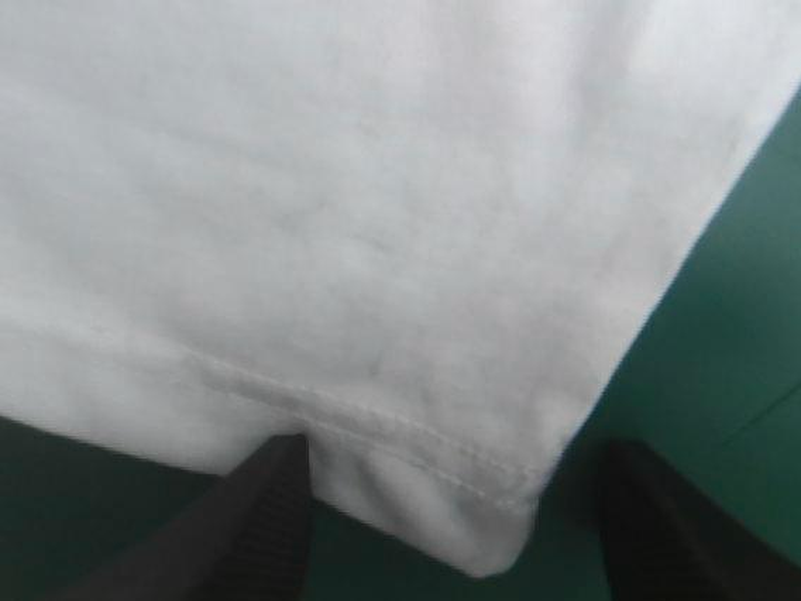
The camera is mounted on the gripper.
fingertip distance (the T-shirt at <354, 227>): 2.0 inches
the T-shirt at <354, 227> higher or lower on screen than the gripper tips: higher
